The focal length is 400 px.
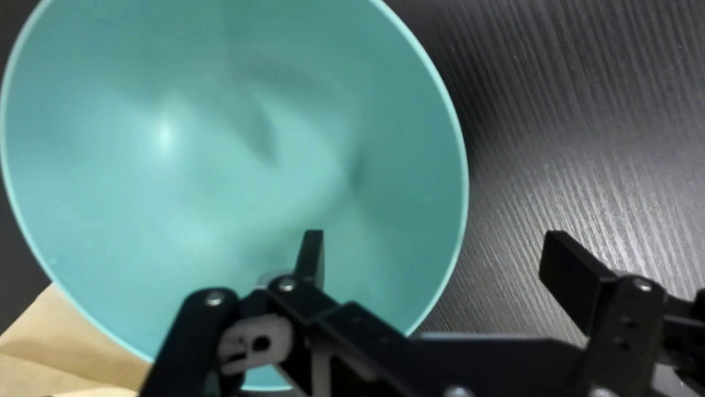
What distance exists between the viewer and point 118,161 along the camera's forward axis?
0.181 meters

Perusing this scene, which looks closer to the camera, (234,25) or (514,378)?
(514,378)

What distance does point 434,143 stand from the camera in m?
0.152

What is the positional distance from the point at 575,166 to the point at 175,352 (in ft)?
0.632

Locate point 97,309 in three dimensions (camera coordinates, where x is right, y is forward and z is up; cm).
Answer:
(-10.7, 16.9, -4.5)

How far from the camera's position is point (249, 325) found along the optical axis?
0.361 feet

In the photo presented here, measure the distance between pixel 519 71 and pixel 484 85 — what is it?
0.053ft

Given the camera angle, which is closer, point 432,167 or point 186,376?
point 186,376

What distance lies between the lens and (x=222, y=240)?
0.216 meters

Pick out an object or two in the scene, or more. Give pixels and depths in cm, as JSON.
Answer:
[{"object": "brown sheet", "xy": [71, 342], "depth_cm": 26.3}, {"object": "table", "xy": [529, 138], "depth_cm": 19.8}, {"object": "blue bowl", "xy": [221, 193], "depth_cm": 21.4}]

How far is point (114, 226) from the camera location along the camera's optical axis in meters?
0.182

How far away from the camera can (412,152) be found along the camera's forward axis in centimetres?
16.7

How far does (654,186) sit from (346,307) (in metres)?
0.184

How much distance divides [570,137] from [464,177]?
0.285 ft

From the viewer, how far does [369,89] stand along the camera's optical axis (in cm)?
17.1

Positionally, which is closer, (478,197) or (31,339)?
(478,197)

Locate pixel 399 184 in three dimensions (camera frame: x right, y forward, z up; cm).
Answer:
(2.0, 17.9, 0.7)

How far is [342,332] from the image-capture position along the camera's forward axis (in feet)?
0.289
